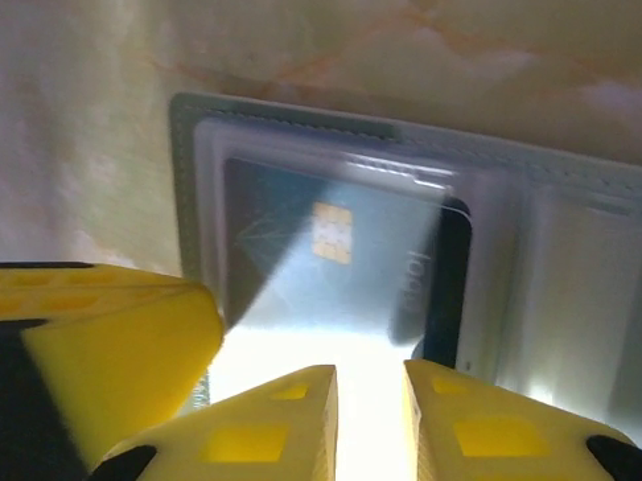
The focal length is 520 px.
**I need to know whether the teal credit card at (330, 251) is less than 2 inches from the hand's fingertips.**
Yes

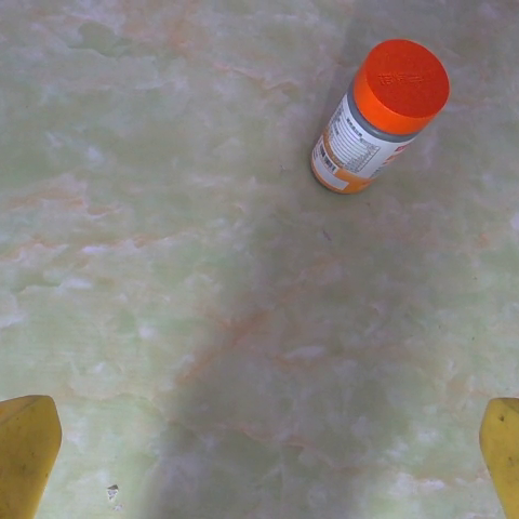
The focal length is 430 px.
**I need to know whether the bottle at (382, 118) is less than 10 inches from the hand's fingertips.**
Yes

